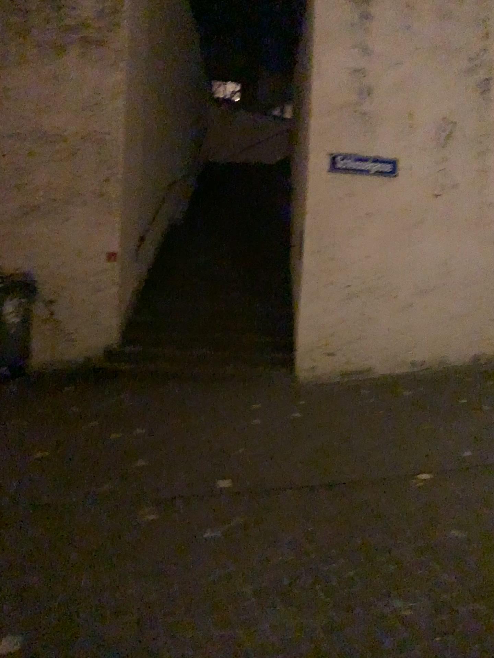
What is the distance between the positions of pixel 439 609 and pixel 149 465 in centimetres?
233

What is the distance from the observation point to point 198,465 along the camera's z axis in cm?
412

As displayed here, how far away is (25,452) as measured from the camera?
4.33 m

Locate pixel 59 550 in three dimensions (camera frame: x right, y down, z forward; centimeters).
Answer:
(-97, 119, 284)

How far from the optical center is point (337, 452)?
4418 mm

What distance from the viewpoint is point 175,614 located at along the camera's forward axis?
7.60ft

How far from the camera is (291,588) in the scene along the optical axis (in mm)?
2508

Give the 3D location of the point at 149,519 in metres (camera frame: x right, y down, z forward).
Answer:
(-0.57, 1.16, 3.22)

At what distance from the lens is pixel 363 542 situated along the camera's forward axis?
2.95 meters

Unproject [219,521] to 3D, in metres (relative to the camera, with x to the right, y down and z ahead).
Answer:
(-0.16, 1.17, 3.20)

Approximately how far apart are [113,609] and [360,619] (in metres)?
1.05

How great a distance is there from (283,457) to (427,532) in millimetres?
1423

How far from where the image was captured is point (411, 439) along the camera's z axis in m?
4.68

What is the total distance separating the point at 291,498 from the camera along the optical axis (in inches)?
139

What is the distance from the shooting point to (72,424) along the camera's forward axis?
4984 millimetres
